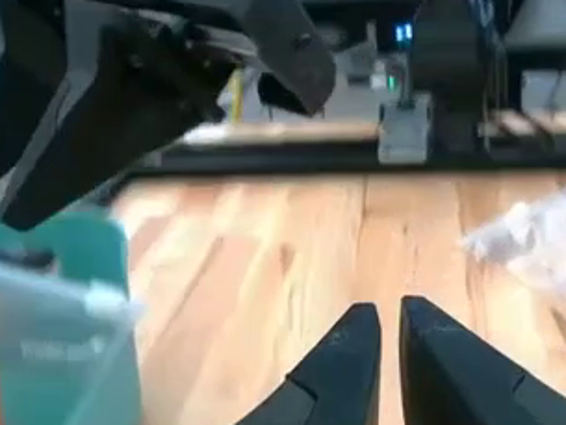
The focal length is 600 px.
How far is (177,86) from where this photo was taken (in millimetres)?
204

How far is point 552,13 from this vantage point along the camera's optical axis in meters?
0.98

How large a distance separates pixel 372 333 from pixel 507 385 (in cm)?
2.3

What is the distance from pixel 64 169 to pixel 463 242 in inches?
14.49

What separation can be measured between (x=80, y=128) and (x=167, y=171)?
19.39 inches

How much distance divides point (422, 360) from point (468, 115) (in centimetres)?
55.4

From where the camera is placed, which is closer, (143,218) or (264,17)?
(264,17)

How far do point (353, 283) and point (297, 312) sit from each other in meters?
0.05

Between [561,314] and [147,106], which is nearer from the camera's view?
[147,106]

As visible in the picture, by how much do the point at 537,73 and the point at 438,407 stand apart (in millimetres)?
902

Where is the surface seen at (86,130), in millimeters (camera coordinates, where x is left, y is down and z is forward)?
(64, -27, 203)

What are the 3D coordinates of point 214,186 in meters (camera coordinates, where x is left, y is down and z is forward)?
(0.073, -0.028, 0.663)

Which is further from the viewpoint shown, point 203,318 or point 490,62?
point 490,62

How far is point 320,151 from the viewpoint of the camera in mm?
676

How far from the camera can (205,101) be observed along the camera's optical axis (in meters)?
0.21

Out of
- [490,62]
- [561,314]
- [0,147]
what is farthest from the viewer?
[490,62]

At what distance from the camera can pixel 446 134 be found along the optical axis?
615mm

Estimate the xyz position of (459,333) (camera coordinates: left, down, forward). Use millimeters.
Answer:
(-26, 18, 85)

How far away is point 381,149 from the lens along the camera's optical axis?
637 millimetres

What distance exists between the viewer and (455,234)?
51.0cm

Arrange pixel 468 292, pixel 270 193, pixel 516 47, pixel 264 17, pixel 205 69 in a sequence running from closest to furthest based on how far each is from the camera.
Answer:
pixel 264 17
pixel 205 69
pixel 468 292
pixel 270 193
pixel 516 47

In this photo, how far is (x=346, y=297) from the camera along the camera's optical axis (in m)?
0.45

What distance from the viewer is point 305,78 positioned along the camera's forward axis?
18.5 centimetres
